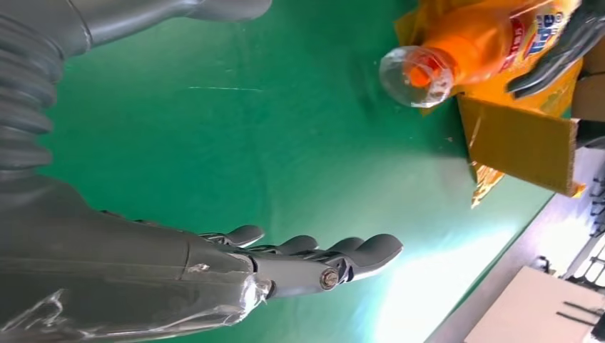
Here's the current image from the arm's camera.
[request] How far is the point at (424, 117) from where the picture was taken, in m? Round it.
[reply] 0.35 m
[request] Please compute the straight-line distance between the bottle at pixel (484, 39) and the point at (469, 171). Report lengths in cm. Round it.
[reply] 22 cm
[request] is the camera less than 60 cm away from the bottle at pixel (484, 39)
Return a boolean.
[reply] true
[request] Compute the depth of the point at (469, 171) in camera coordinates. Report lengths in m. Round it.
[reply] 0.44 m
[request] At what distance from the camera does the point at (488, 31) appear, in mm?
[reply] 264 mm
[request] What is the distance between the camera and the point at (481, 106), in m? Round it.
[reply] 0.36 m
